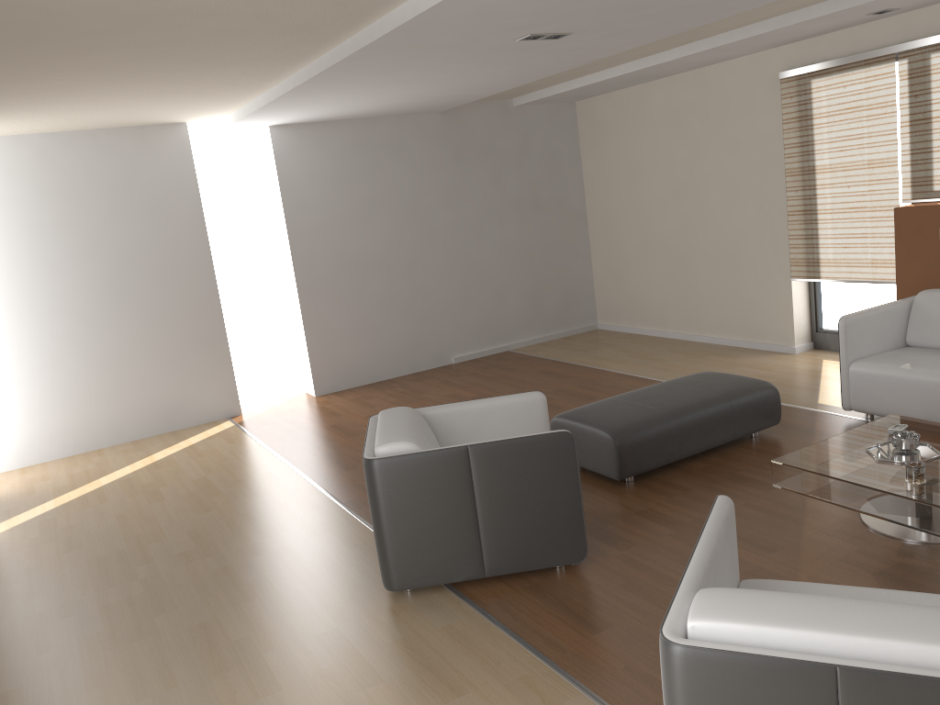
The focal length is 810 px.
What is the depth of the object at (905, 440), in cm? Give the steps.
Opposite edges: (890, 437), (920, 437)
Real size ~ 13.4 cm
Apparent size = 920 - 890 = 30 px
Distance = focal length * real size / apparent size = 810 * 13.4 / 30 = 361.8 cm
